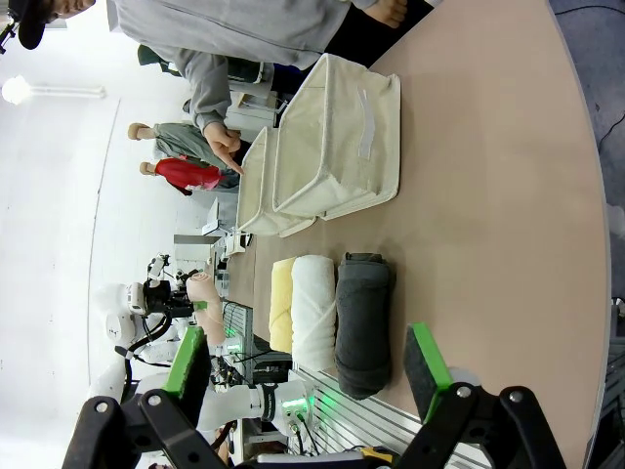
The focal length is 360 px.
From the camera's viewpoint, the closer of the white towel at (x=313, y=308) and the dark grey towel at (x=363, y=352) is the dark grey towel.
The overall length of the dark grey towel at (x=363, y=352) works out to 21 centimetres.
